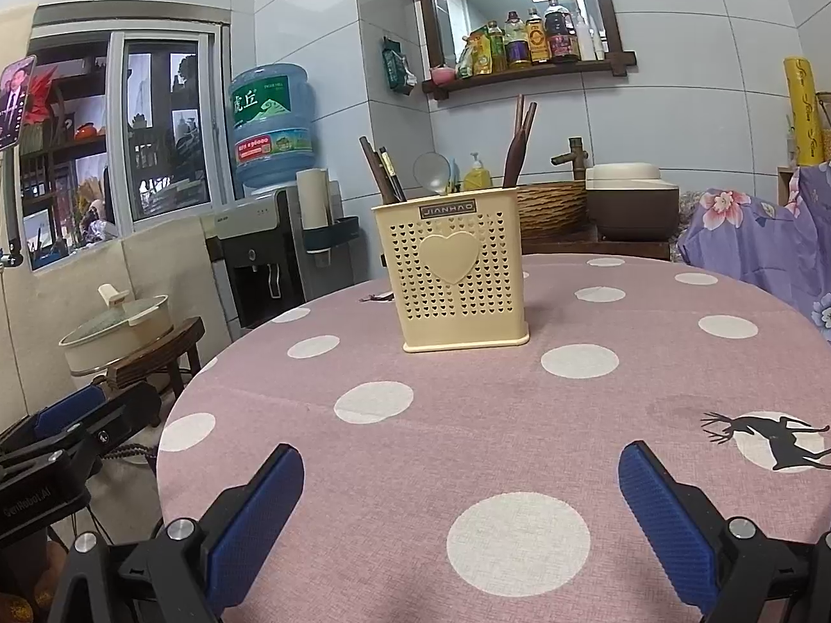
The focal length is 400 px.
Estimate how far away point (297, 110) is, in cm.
98.2
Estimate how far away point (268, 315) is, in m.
1.166
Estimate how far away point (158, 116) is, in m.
0.895
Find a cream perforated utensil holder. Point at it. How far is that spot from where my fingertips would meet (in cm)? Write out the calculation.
Where the fingertips would meet: at (463, 442), depth ≈ 12.9 cm
Cream perforated utensil holder: at (451, 250), depth ≈ 36.8 cm
Forward = object depth - fingertip depth = 36.8 - 12.9 = 23.9 cm
Right of the fingertips ≈ -1.0 cm
Down from the fingertips ≈ -11.5 cm
Straight-line distance = √(forward² + right² + down²) = √(23.9² + (-1.0)² + (-11.5)²) = 26.5 cm
